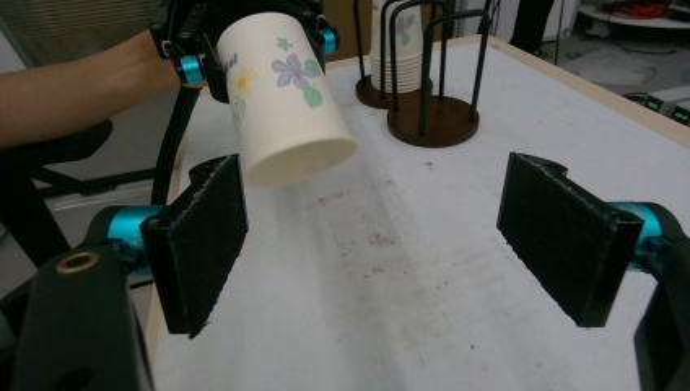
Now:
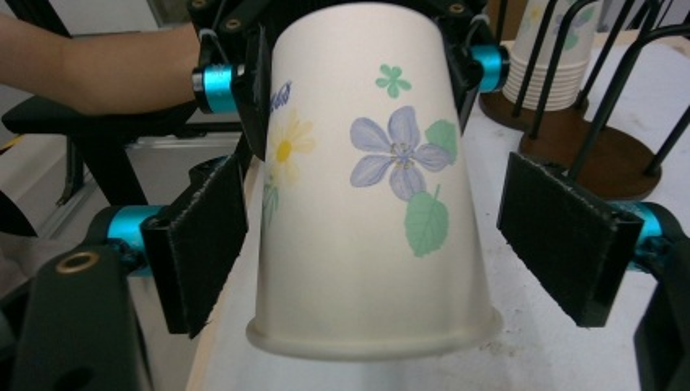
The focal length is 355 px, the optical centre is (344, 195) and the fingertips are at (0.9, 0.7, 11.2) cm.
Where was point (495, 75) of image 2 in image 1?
[332, 43]
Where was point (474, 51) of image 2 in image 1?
[320, 32]
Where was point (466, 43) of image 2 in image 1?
[315, 28]
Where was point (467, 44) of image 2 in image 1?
[316, 29]
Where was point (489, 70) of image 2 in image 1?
[328, 40]
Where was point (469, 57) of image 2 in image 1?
[318, 35]
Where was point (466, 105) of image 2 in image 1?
[320, 54]
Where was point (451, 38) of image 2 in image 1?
[306, 26]
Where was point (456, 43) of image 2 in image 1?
[309, 28]
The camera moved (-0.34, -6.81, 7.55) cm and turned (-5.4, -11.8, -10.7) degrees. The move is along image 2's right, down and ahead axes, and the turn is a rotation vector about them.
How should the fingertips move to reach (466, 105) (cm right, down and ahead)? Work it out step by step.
In image 1: (320, 54)
Lens distortion: small
Corrected for the turn = (320, 54) rotated by (5.4, 11.8, 10.7) degrees = (425, 16)
Parallax in y = 16 - 105 = -89 px
Pixels from centre = 16 - 195 = -179 px
Depth = (focal length × move down - pixels from centre × move ahead) / parallax = (355 × (-6.81) - (-179) × 7.55) / (-89) = (-2417.55 - (-1351.45)) / (-89) = -1066.1 / (-89) = 12.0 cm
Right of the camera = (x - centre x) × depth / focal length = (466 - 344) × 12.0 / 355 = 4.1 cm
Down from the camera = (y - centre y) × depth / focal length = (105 - 195) × 12.0 / 355 = -3.0 cm
Offset = (right, down, depth) - fingertips = (4.1, -3.0, 12.0) - (0.9, 0.7, 11.2) = (3.2, -3.7, 0.8) cm
Would closing now pinch that exact spot? no
